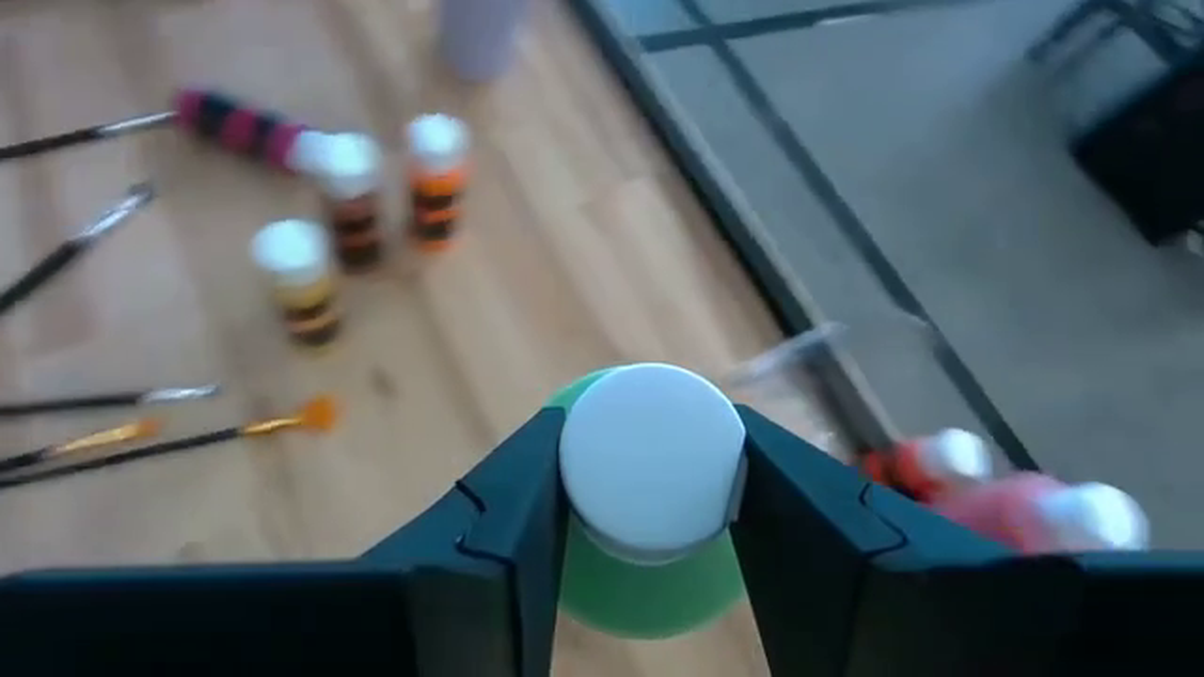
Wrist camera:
- After swapping the white cap at column 653, row 425 with the small bottle at column 290, row 245, is the white cap at column 653, row 425 on the left or right side of the small bottle at column 290, row 245, as seen by the camera?
- left
- Suppose a haze effect is added that grows stronger toward the bottom of the picture; which of the white cap at column 653, row 425 or the small bottle at column 290, row 245 looks hazier?
- the white cap
- From the camera's view, which side of the pink bottle at column 1035, row 514 faces away from the white cap at column 653, row 425, left or right, so a sideways reach there won't hit the white cap at column 653, row 425?
- right
- Suppose the frame gets spun around a half turn. Would the small bottle at column 290, row 245 then be to the left or right of the pink bottle at column 1035, row 514?
- right
